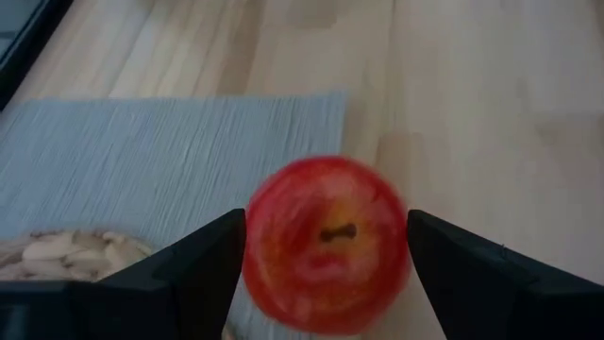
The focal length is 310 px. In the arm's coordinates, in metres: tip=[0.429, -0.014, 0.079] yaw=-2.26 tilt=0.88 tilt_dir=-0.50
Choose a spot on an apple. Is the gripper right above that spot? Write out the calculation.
Apple: at (327, 247)
Going straight down, the gripper lands at: (336, 235)
Error right in the image ≈ -0.004 m
Error up in the image ≈ -0.005 m
Image right, in the arm's axes = (cos(yaw), sin(yaw)) = (cos(-2.26), sin(-2.26)) = (-0.636, -0.772)
Image up, in the arm's axes = (-sin(yaw), cos(yaw)) = (0.772, -0.636)
Move = error right * image right + error up * image up = -0.004 * (-0.636, -0.772) + (-0.005) * (0.772, -0.636) = (-0.001, 0.006) m
Goal = tip + move = (0.429, -0.014) + (-0.001, 0.006) = (0.428, -0.008) m
Distance to move = sqrt((-0.001)^2 + 0.006^2) = 0.006 m
Lined up (within 0.02 m)? 0.006 < 0.02, so yes
